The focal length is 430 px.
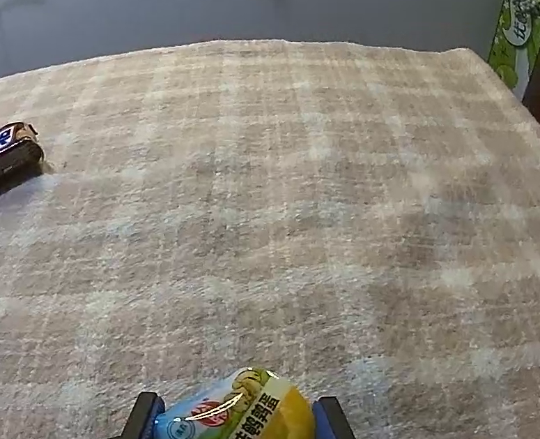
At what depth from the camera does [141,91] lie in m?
0.260

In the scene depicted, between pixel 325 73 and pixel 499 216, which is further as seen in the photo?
pixel 325 73

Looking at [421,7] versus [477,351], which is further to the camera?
[421,7]

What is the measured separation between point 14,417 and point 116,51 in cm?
71.7

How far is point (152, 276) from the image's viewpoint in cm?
15.4

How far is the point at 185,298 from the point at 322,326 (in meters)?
0.049

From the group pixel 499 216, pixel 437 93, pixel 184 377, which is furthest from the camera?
pixel 437 93

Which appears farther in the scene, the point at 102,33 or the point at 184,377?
the point at 102,33

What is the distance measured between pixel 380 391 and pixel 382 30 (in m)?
0.731

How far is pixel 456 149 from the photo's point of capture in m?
0.221

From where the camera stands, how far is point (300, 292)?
0.148 metres

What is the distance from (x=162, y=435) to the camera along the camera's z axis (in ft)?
0.312

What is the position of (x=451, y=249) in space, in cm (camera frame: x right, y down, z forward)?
(7.5, 1.0, 16.7)

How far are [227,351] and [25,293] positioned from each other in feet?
0.281

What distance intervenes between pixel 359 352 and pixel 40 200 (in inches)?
6.28

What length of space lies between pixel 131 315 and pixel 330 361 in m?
0.069

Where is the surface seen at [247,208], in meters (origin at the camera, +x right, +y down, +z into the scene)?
(-0.010, -0.005, 0.181)

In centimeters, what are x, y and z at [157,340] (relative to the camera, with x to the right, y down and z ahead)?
(-3.7, 3.9, 13.4)

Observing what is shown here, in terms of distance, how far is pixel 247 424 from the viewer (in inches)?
3.89

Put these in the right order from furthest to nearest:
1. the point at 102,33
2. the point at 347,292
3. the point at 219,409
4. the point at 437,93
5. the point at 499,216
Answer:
the point at 102,33 > the point at 437,93 > the point at 499,216 > the point at 347,292 > the point at 219,409

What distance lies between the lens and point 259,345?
13.3 centimetres

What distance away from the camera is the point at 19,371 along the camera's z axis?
0.122m

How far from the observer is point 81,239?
169 millimetres
